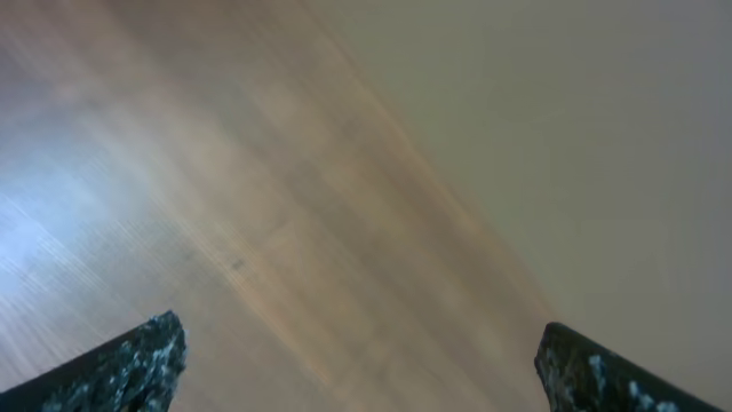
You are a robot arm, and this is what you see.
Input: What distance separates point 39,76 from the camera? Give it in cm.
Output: 33.5
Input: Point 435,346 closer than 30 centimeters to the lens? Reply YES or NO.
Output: NO.
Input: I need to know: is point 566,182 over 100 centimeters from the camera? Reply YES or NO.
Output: NO.
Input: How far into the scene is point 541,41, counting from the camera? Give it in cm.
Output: 45.4
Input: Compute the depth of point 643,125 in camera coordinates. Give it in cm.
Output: 44.6
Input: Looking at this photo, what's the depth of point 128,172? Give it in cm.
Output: 34.6
